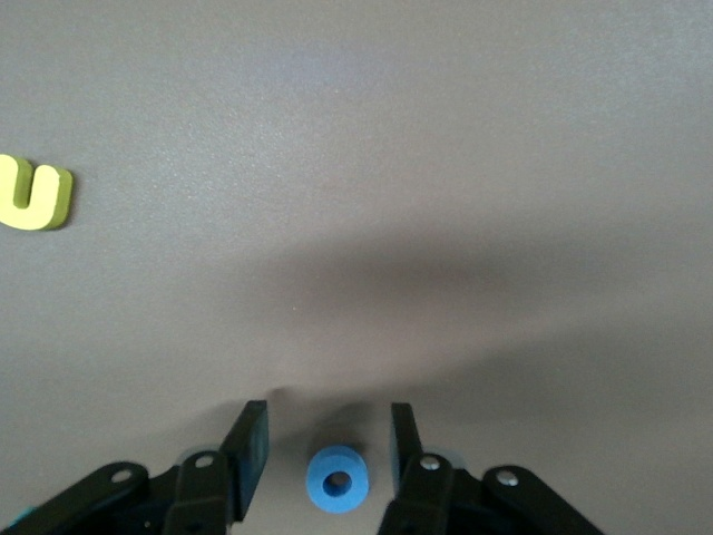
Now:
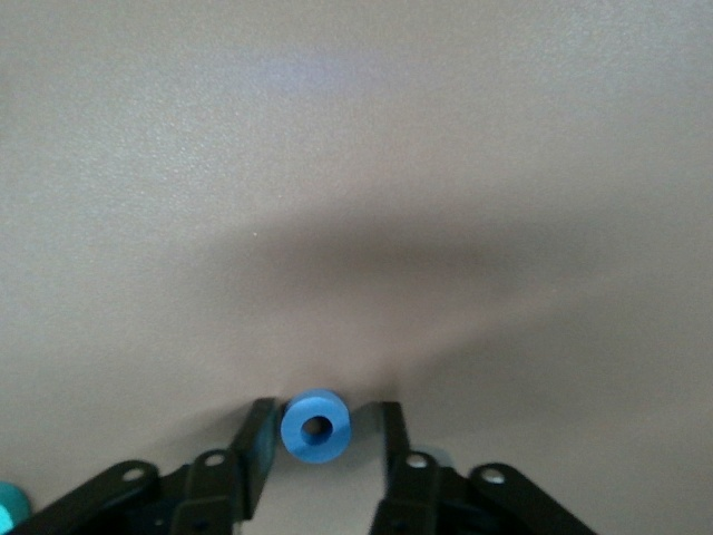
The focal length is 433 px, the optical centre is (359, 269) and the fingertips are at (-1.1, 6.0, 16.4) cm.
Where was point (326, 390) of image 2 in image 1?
[347, 445]
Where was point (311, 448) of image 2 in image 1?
[331, 499]
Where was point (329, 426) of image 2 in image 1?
[348, 480]
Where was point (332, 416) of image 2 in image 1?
[352, 471]
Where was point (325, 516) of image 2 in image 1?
out of view
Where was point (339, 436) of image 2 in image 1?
[357, 489]
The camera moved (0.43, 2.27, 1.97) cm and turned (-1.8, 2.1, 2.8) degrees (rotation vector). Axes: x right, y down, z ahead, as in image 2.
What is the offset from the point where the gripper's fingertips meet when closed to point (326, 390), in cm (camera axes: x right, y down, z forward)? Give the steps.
Match in image 1: (347, 445)
Lens distortion: small
With the camera's turn undone = (347, 445) rotated by (1.8, -2.1, -2.8) degrees = (340, 430)
Parallax in y = 430 - 390 = 40 px
Pixels from centre = 430 - 269 = 161 px
Depth = (focal length * move down - pixels from centre * move ahead) / parallax = (433 * 2.27 - 161 * 1.97) / 40 = (982.91 - 317.17) / 40 = 665.74 / 40 = 16.6 cm
Right of the camera = (x - centre x) * depth / focal length = (326 - 359) * 16.6 / 433 = -1.3 cm
Down from the camera = (y - centre y) * depth / focal length = (390 - 269) * 16.6 / 433 = 4.6 cm
Offset = (right, down, depth) - fingertips = (-1.3, 4.6, 16.6) - (-1.1, 6.0, 16.4) = (-0.2, -1.4, 0.2) cm
Between the fingers? maybe
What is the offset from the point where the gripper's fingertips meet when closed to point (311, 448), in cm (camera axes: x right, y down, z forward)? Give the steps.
Match in image 1: (331, 499)
Lens distortion: small
With the camera's turn undone = (331, 499) rotated by (1.8, -2.1, -2.8) degrees = (326, 484)
Parallax in y = 484 - 448 = 36 px
Pixels from centre = 484 - 269 = 215 px
Depth = (focal length * move down - pixels from centre * move ahead) / parallax = (433 * 2.27 - 215 * 1.97) / 36 = (982.91 - 423.55) / 36 = 559.36 / 36 = 15.5 cm
Right of the camera = (x - centre x) * depth / focal length = (311 - 359) * 15.5 / 433 = -1.7 cm
Down from the camera = (y - centre y) * depth / focal length = (448 - 269) * 15.5 / 433 = 6.4 cm
Offset = (right, down, depth) - fingertips = (-1.7, 6.4, 15.5) - (-1.1, 6.0, 16.4) = (-0.6, 0.4, -0.9) cm
Between the fingers? yes
